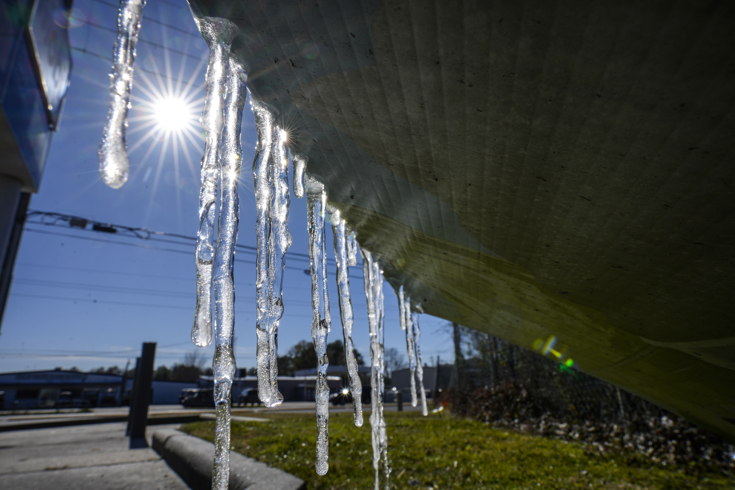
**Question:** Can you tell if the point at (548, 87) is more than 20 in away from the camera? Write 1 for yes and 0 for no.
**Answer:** 0

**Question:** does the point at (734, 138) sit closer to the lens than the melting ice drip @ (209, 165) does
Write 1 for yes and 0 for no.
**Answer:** 1

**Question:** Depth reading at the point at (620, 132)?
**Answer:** Its depth is about 10.3 in.

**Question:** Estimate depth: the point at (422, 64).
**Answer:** About 10.4 in.

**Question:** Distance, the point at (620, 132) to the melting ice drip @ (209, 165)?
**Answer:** Roughly 10.9 in.

